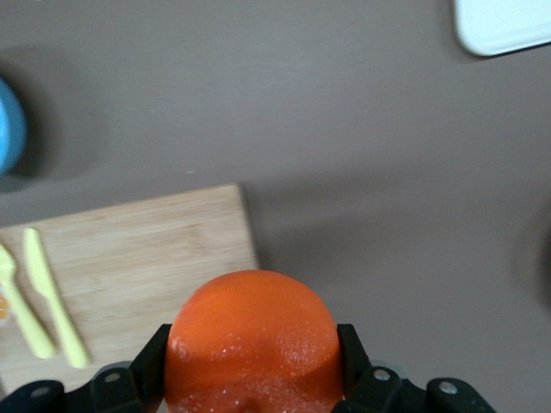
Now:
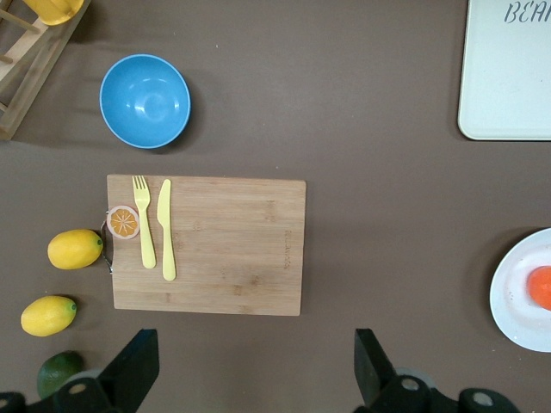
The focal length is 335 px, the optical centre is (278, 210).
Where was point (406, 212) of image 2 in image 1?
[404, 194]
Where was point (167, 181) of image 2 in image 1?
[30, 230]
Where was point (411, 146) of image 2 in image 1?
[391, 91]
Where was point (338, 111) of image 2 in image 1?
[262, 61]
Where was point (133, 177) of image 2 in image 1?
out of view
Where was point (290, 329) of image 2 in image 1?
hidden
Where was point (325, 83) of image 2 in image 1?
[230, 20]
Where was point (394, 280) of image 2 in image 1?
[406, 295]
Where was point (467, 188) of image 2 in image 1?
[490, 137]
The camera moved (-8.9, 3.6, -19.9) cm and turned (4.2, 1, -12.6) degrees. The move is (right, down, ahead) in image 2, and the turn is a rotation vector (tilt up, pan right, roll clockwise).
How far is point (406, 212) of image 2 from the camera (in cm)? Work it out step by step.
Same point in image 1: (404, 194)
Lens distortion: small
Corrected for the turn = (404, 194) rotated by (-4.2, -1, 12.6) degrees = (395, 246)
Parallax in y = 246 - 212 = 34 px
Pixels from centre = 246 - 210 = 36 px
Depth = (focal length · move down - pixels from centre · move ahead) / parallax = (335 · 3.6 - 36 · (-19.9)) / 34 = (1206 - (-716.4)) / 34 = 1922.4 / 34 = 56.5 cm
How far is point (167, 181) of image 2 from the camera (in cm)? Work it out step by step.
Same point in image 1: (30, 230)
Lens distortion: small
Corrected for the turn = (30, 230) rotated by (-4.2, -1, 12.6) degrees = (20, 199)
Parallax in x = 20 - 167 = -147 px
Pixels from centre = 20 - 278 = -258 px
Depth = (focal length · move right - pixels from centre · move ahead) / parallax = (335 · (-8.9) - (-258) · (-19.9)) / (-147) = (-2981.5 - 5134.2) / (-147) = -8115.7 / (-147) = 55.2 cm
